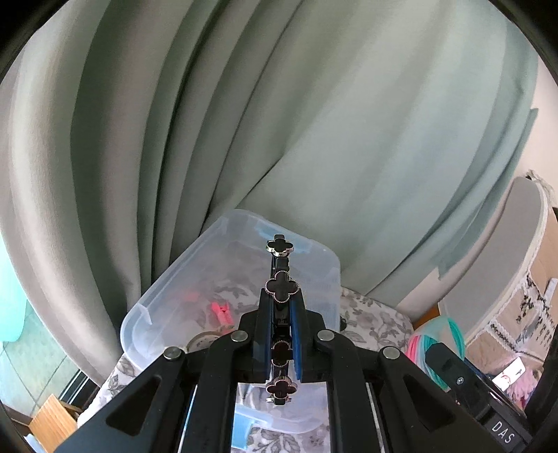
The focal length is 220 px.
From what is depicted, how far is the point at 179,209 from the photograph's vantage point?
0.398 metres

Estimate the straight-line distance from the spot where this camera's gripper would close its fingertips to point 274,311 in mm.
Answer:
27

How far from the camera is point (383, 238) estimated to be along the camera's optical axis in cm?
42.2

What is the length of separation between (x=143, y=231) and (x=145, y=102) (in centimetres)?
21.4

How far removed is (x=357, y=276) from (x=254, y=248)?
265mm

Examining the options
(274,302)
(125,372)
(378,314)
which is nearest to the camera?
(274,302)

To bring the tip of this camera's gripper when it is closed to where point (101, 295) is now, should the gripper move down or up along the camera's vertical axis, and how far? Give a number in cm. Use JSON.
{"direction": "down", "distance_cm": 5.2}

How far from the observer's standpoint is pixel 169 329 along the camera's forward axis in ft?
1.043

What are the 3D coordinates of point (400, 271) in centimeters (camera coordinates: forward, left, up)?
(45.7, -29.7, -7.9)

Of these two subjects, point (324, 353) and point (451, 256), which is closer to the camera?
point (324, 353)

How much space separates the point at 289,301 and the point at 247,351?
3.6cm

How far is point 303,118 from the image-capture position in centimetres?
33.0

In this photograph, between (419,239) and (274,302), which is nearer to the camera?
(274,302)

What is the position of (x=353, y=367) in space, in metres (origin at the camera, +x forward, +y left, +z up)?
(0.061, -0.026, -0.044)

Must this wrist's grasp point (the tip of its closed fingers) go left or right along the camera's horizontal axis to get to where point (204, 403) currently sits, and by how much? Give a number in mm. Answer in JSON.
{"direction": "left", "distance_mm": 21}

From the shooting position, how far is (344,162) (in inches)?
13.73

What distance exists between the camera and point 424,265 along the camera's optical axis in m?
0.437

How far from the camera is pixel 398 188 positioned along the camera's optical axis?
35.9 cm

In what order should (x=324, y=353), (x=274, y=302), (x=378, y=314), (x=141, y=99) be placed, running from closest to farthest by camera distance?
(x=324, y=353), (x=274, y=302), (x=141, y=99), (x=378, y=314)

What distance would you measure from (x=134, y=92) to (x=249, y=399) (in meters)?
0.333

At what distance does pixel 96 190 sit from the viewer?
0.559ft

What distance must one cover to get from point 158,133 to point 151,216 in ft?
0.447

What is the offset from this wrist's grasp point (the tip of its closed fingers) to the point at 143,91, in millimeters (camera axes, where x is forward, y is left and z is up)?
(2, 123, 170)

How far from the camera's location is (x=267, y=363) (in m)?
0.071

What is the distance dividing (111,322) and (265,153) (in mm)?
425

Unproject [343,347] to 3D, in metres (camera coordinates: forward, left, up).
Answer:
(0.072, -0.025, -0.041)

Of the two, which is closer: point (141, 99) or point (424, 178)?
point (141, 99)
